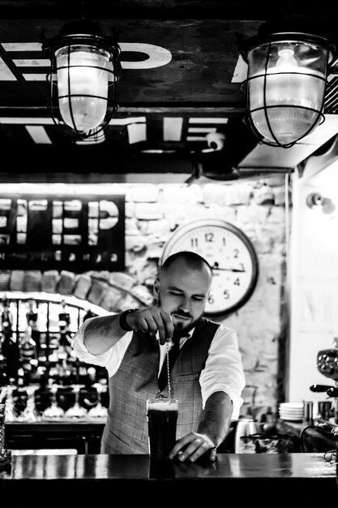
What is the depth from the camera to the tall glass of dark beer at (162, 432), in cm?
269.9
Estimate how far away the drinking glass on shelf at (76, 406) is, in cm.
573.8
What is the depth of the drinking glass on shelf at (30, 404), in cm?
560.9
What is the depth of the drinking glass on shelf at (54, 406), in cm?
571.1
